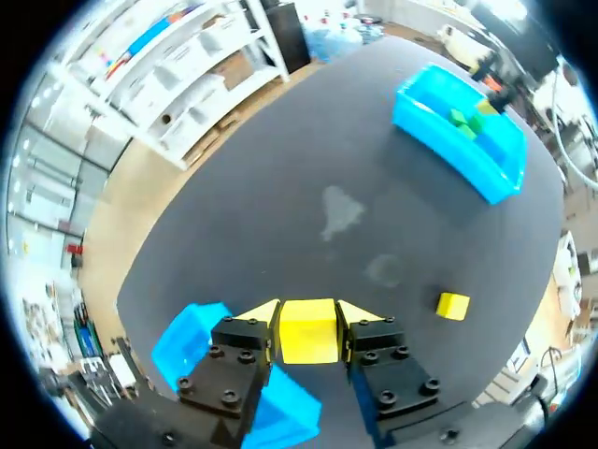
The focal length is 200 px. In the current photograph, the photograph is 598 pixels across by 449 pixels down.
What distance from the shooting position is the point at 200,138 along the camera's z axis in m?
1.231

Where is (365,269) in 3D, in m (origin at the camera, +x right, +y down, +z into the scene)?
(0.073, 0.052, 0.238)

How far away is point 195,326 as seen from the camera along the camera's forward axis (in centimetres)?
23.8

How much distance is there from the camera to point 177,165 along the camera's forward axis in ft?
4.002

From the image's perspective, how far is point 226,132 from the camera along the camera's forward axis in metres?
1.308

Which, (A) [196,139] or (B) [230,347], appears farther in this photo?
(A) [196,139]

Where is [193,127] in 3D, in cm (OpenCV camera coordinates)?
(-81.4, -71.9, 109.8)

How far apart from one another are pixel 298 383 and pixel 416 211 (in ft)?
0.967

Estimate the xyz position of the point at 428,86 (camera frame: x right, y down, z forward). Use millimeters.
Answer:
(236, -279, 256)

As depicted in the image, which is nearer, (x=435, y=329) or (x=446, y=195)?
(x=435, y=329)

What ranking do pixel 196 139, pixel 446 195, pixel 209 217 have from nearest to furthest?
pixel 446 195
pixel 209 217
pixel 196 139

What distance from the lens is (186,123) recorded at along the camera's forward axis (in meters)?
1.022

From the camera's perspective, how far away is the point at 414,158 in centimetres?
25.6

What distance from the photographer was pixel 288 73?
4.287 ft

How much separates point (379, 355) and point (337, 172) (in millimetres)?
249

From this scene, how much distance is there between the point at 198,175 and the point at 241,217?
0.142 meters

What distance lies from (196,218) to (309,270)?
215 mm

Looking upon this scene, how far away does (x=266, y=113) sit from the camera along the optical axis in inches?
12.85

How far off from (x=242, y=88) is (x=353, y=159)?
1.448 meters

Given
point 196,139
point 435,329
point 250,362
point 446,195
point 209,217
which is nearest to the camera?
point 250,362

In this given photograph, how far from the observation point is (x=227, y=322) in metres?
0.078

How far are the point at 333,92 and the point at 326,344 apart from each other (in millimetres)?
395

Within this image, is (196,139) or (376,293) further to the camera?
(196,139)
